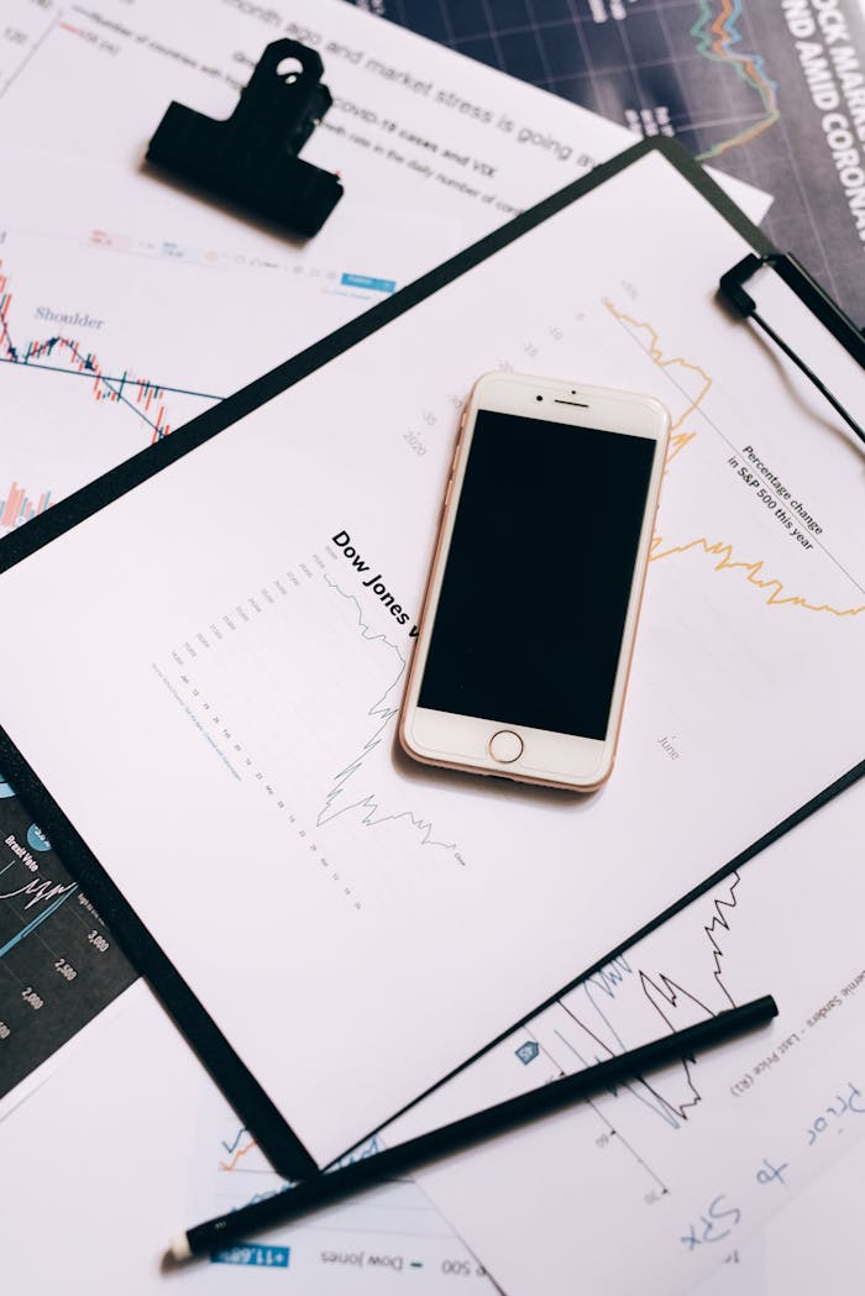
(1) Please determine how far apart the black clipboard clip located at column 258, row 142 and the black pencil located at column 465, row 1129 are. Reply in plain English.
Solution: approx 34.6 cm
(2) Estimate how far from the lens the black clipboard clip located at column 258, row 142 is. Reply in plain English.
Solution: Maybe 56.6 cm.
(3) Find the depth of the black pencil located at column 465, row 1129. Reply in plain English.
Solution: 50.8 cm from the camera.
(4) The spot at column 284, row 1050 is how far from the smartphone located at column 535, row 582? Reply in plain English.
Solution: That's roughly 17.4 cm.
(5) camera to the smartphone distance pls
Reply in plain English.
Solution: I'd say 53.5 cm.
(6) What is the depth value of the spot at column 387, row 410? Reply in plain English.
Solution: Roughly 55.2 cm.
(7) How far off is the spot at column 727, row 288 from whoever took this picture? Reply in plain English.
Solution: Roughly 55.8 cm from the viewpoint.
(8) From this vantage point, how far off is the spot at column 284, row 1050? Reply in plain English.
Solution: Around 51.2 cm.
